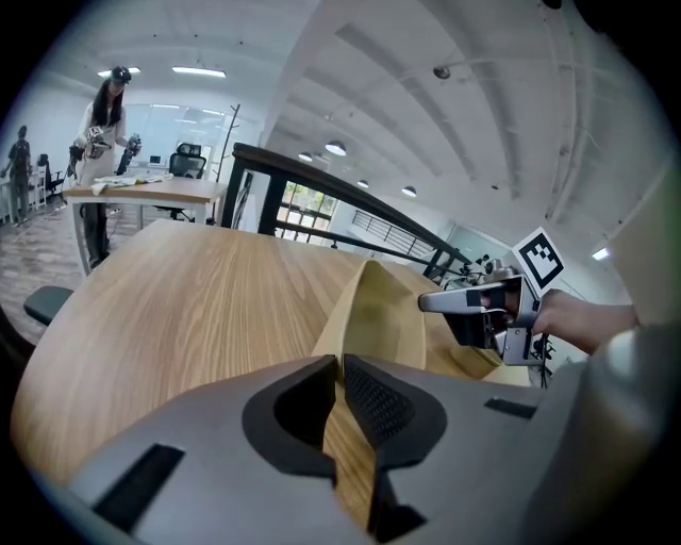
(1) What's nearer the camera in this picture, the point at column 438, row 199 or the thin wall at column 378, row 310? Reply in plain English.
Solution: I'd say the thin wall at column 378, row 310.
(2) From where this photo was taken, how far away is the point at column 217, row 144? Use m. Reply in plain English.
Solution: Looks like 2.87 m.
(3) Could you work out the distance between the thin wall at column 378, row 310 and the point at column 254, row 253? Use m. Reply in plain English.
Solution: Roughly 0.31 m in a straight line.
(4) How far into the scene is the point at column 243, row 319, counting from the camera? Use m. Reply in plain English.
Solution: About 0.19 m from the camera.
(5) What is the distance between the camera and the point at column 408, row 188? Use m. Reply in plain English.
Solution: I'd estimate 4.91 m.
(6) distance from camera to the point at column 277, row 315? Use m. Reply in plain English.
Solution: Maybe 0.23 m.
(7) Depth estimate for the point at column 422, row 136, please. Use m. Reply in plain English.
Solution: Somewhere near 3.22 m.
